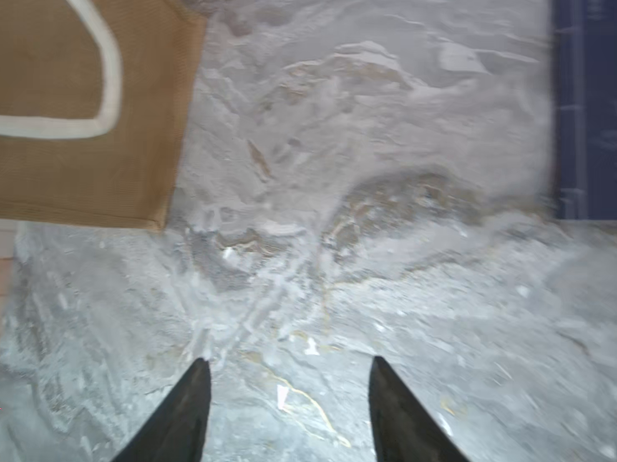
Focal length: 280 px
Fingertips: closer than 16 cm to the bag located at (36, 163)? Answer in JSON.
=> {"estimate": false}
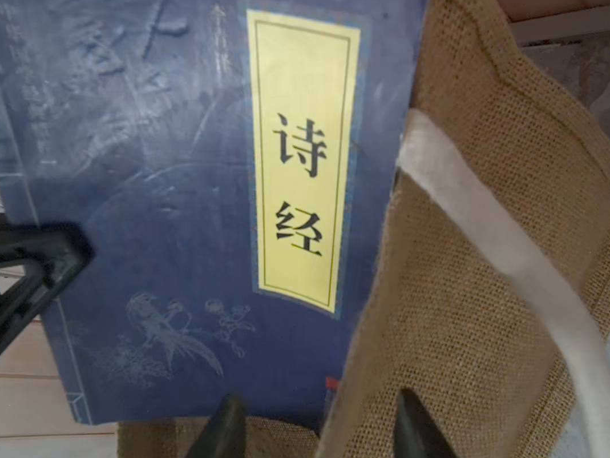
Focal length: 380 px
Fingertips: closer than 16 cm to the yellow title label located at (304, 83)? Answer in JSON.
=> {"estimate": true}
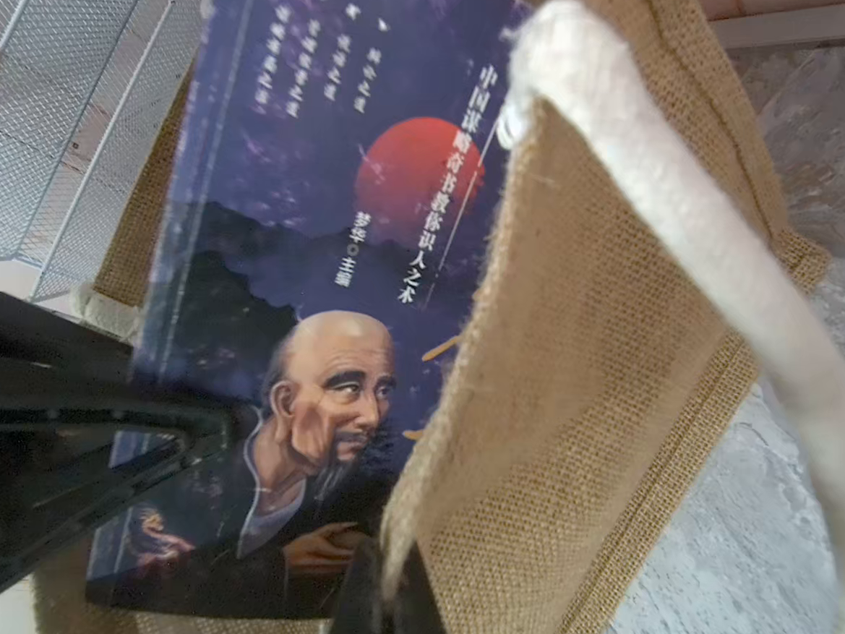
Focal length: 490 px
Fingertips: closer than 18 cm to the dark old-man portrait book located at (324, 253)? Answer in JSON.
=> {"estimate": true}
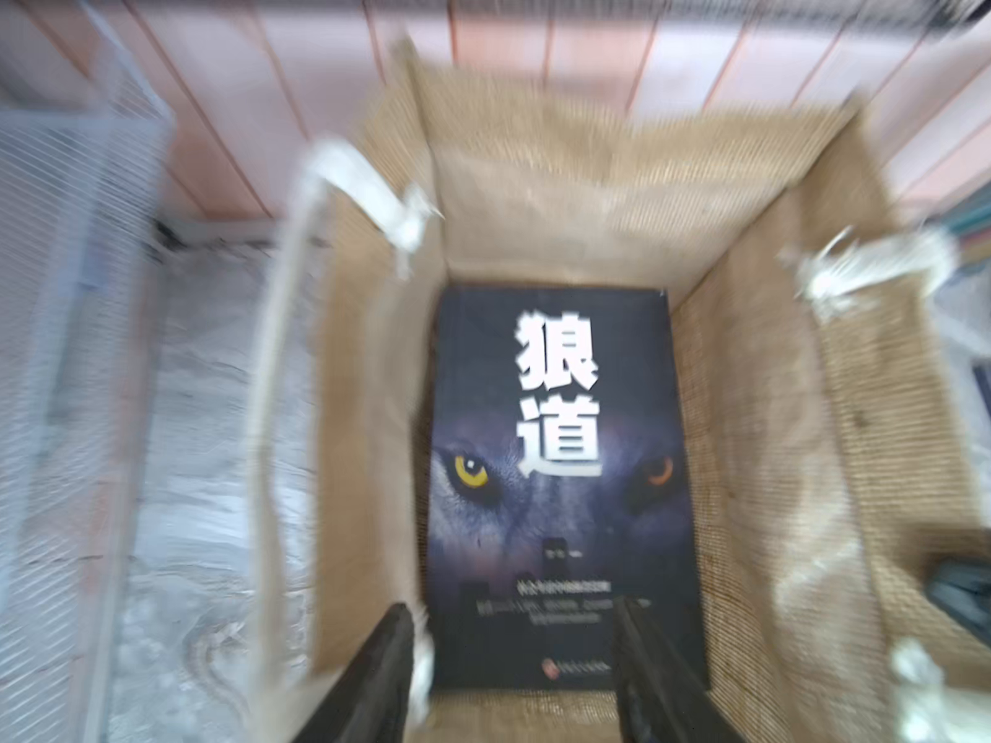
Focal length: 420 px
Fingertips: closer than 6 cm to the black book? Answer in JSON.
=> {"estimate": false}
